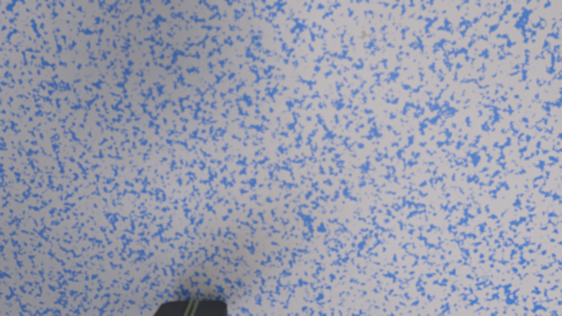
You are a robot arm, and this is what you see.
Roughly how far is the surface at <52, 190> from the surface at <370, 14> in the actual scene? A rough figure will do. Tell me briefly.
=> Just about 8 cm.
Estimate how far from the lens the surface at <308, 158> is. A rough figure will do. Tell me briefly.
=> The depth is 8 cm.
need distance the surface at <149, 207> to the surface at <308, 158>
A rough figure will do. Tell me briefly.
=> Roughly 4 cm in a straight line.
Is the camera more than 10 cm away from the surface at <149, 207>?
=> No.
